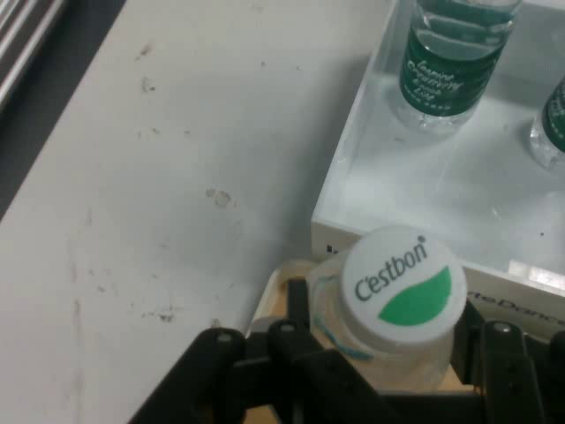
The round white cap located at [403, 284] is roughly 3.5 cm across.
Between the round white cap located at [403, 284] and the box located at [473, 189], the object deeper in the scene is the box.
